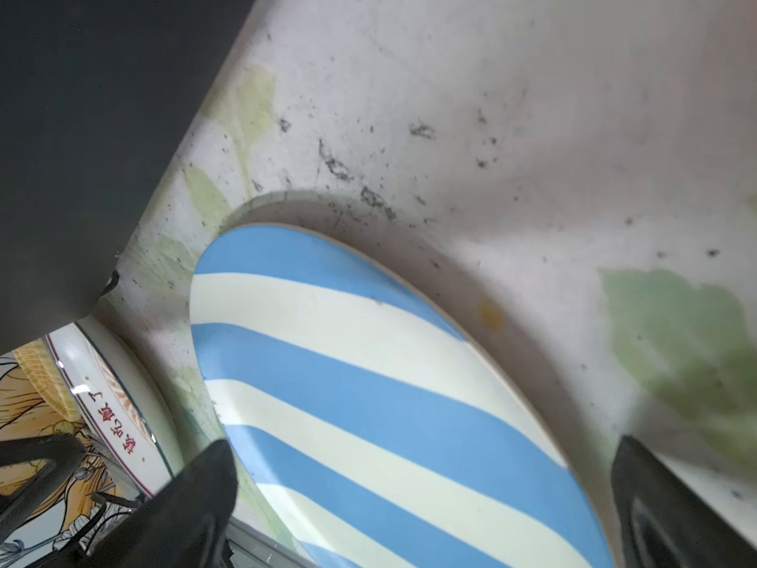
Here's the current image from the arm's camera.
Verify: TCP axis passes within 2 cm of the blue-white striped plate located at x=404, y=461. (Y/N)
N
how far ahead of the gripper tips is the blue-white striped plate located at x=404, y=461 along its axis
around 3.7 cm
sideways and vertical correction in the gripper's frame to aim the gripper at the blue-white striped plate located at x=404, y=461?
0.5 cm to the left and 5.2 cm down
